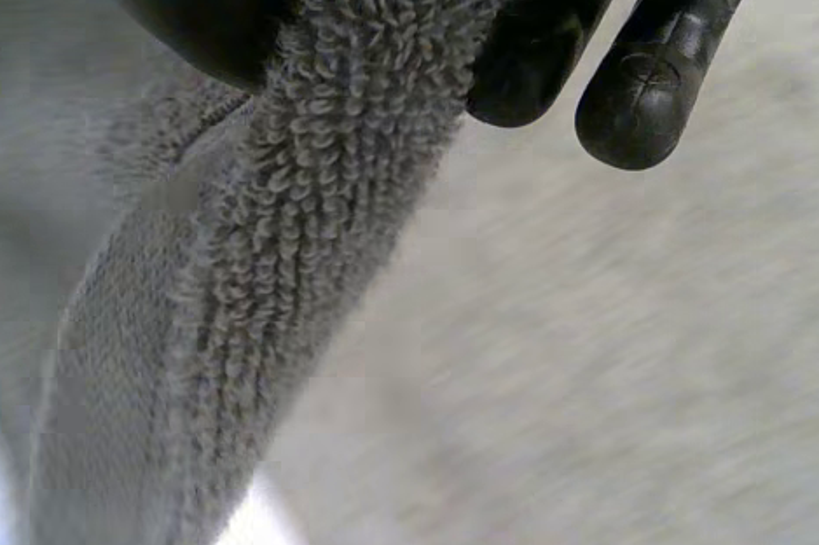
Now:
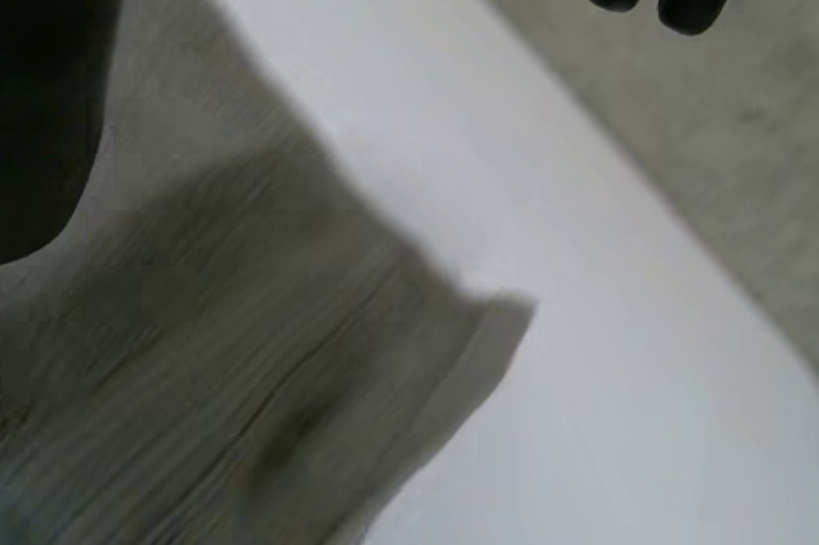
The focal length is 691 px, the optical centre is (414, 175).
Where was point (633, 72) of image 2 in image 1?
[308, 450]
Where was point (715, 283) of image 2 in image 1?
out of view
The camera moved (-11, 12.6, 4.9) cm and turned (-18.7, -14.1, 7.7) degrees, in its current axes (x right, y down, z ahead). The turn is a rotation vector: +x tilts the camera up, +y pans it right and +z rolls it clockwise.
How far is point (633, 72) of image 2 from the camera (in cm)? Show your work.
In image 1: (308, 450)
Lens distortion: small
Without the rotation = (308, 450) rotated by (18.7, 14.1, -7.7) degrees = (502, 210)
Parallax in y = 210 − 72 = 138 px
Pixels from centre = 210 − 175 = 35 px
Depth = (focal length × move down − pixels from centre × move ahead) ÷ parallax = (691 × 12.6 − 35 × 4.9) ÷ 138 = (8706.6 − 171.5) ÷ 138 = 8535.1 ÷ 138 = 61.8 cm
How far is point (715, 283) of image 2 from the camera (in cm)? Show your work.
In image 1: out of view, so can't triangulate
Estimated depth ≈ 58.9 cm
